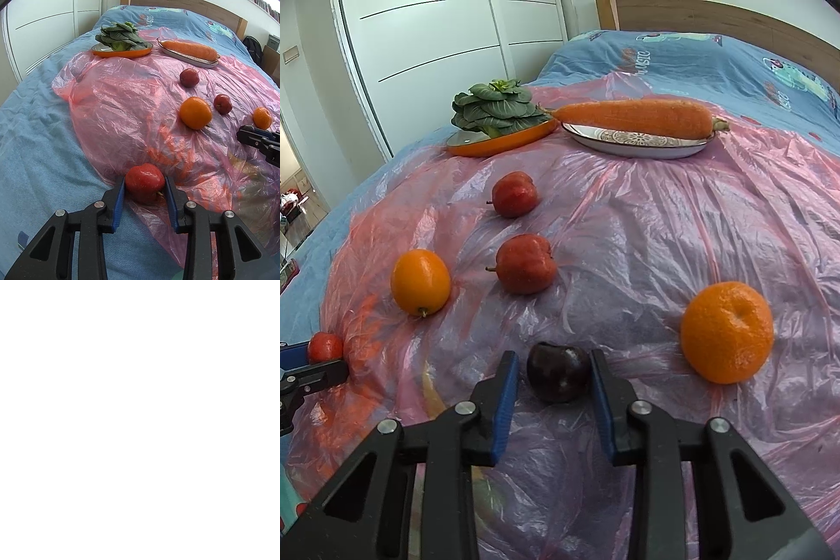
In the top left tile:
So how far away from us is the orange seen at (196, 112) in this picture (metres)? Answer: The orange seen at (196, 112) sits about 0.140m away.
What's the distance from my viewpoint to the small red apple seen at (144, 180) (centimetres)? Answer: 10.0cm, roughly.
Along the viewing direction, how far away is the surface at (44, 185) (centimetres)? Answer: Approximately 10.5cm.
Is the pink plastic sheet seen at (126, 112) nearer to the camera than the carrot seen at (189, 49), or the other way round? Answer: The pink plastic sheet, I think.
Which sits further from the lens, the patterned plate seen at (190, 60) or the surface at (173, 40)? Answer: The surface at (173, 40), I'd say.
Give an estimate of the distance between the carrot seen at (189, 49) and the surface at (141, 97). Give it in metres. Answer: About 0.270m.
